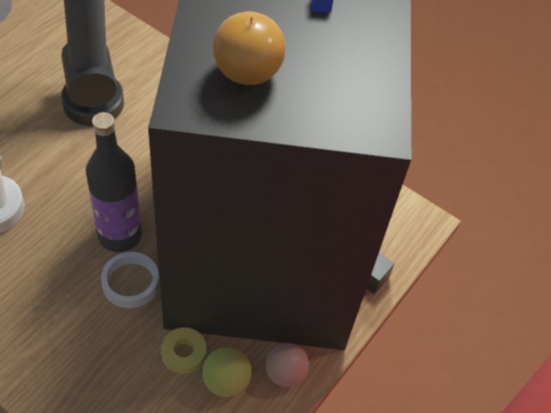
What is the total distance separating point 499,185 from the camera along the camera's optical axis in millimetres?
2701

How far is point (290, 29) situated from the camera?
1017 mm

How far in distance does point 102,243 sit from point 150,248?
0.08 metres

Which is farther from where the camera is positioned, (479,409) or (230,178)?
(479,409)

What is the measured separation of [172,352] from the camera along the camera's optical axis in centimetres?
128.1

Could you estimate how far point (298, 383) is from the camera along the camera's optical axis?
4.121ft

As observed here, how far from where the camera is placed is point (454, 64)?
300.5 cm

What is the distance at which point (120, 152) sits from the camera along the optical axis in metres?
1.23

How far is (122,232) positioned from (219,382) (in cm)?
30.8

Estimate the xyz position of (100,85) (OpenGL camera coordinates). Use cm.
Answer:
(-31.6, 21.8, -147.6)

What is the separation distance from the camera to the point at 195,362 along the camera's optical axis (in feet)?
4.18

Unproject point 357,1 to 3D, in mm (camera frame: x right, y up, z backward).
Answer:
(106, 265, -1057)

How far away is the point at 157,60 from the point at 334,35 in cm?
72.0

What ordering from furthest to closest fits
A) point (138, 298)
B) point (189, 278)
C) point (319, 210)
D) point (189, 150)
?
1. point (138, 298)
2. point (189, 278)
3. point (319, 210)
4. point (189, 150)

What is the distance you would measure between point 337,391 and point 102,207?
1167mm

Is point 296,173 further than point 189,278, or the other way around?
point 189,278

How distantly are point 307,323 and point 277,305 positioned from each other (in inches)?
2.71

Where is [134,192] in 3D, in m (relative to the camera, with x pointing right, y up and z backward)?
(-0.223, 0.023, -1.297)

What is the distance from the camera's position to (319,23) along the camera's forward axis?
3.371 ft

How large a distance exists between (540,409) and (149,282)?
0.64 meters

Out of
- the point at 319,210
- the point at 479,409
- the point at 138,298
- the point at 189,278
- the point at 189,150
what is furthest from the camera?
the point at 479,409

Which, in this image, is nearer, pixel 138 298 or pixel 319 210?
pixel 319 210

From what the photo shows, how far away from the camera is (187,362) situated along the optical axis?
1.27 metres
